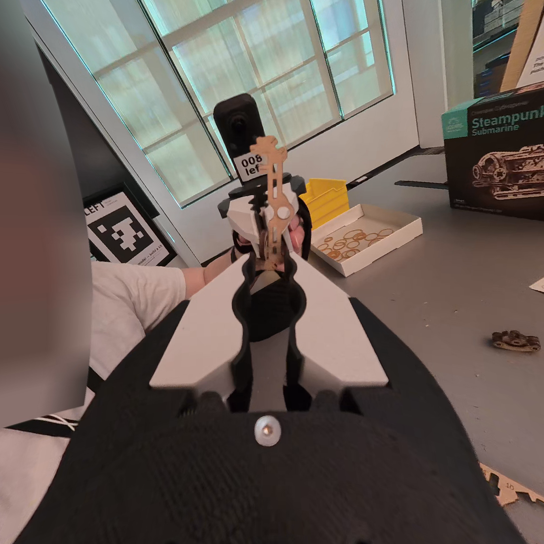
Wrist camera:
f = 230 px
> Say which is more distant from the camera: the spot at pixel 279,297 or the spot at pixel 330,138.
the spot at pixel 330,138
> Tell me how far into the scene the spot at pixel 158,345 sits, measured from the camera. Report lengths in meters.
0.07 m
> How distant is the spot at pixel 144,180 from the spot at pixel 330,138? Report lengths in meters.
2.19 m
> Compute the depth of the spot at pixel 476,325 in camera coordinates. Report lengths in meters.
0.25 m
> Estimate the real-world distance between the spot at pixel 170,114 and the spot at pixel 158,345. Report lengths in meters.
2.98 m
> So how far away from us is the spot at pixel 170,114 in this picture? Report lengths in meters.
2.35 m
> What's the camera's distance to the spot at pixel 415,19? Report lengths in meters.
2.37 m
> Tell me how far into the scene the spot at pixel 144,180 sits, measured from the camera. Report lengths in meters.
2.46 m
